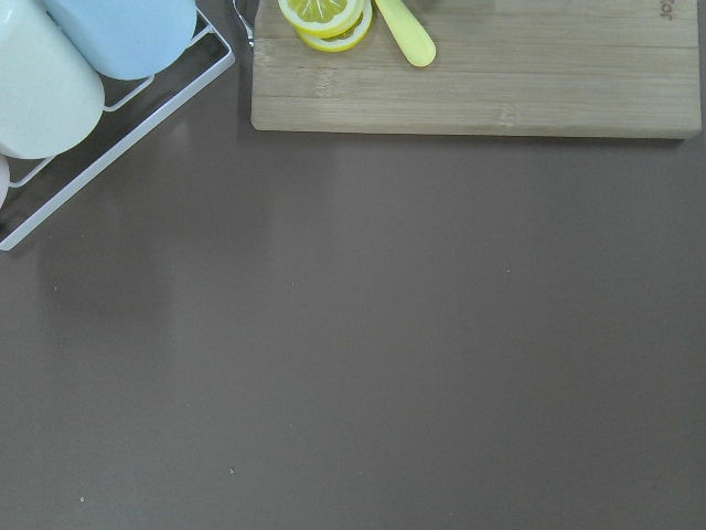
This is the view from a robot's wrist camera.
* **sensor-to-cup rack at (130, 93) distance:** 0.383 m
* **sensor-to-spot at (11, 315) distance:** 0.381 m
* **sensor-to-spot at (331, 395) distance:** 0.377 m
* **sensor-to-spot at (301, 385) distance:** 0.377 m
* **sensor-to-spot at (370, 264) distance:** 0.383 m
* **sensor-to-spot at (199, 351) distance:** 0.379 m
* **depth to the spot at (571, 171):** 0.387 m
